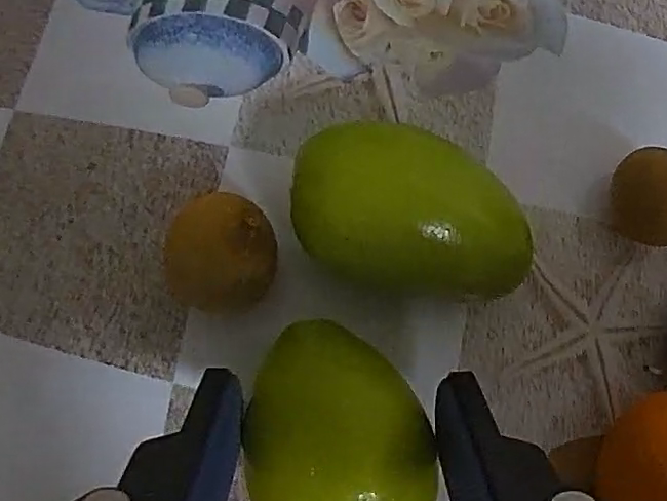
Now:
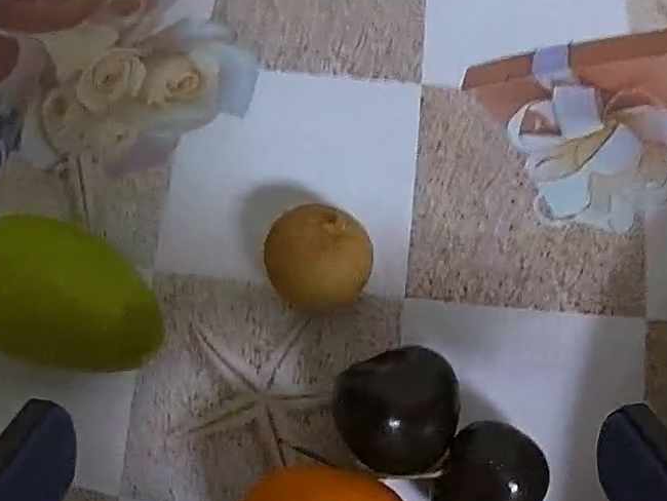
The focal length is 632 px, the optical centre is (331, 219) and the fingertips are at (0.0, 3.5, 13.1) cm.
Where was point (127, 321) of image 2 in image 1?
[516, 253]
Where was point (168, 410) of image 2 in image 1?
[502, 343]
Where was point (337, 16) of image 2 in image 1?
out of view
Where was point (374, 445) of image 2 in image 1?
out of view
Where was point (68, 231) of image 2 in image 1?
[441, 144]
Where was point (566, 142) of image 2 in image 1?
out of view
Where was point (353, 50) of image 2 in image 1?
[644, 11]
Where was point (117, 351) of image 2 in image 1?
[497, 276]
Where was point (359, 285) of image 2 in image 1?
out of view
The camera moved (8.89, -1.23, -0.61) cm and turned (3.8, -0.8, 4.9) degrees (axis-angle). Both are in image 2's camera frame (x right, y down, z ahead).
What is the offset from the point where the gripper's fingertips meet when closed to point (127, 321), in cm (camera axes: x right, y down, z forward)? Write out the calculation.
Match in image 1: (516, 253)
Lens distortion: small
With the camera's turn undone = (516, 253) rotated by (-3.8, 0.8, -4.9) degrees = (531, 279)
Shift in x = 531 − 127 = 404 px
Pixels from centre = 531 − 331 = 200 px
Depth = (focal length × move right − pixels from centre × move ahead) ÷ shift = (632 × 8.89 − 200 × (-0.61)) ÷ 404 = (5618.48 − (-122)) ÷ 404 = 5740.48 ÷ 404 = 14.2 cm
Right of the camera ≈ -4.8 cm
Down from the camera ≈ 2.4 cm
From the fingertips = (right, down, depth) − fingertips = (-4.8, 2.4, 14.2) − (0.0, 3.5, 13.1) = (-4.8, -1.1, 1.1) cm
Between the fingers? maybe
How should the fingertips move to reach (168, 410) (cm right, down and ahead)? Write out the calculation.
Match in image 1: (502, 343)
Lens distortion: significant, but it mostly cancels in the depth
With the camera's turn undone = (502, 343) rotated by (-3.8, 0.8, -4.9) degrees = (526, 372)
Shift in x = 526 − 168 = 358 px
Pixels from centre = 526 − 331 = 195 px
Depth = (focal length × move right − pixels from centre × move ahead) ÷ shift = (632 × 8.89 − 195 × (-0.61)) ÷ 358 = (5618.48 − (-118.95)) ÷ 358 = 5737.43 ÷ 358 = 16.0 cm
Right of the camera ≈ -4.3 cm
Down from the camera ≈ 5.1 cm
From the fingertips = (right, down, depth) − fingertips = (-4.3, 5.1, 16.0) − (0.0, 3.5, 13.1) = (-4.3, 1.6, 2.9) cm
Between the fingers? no
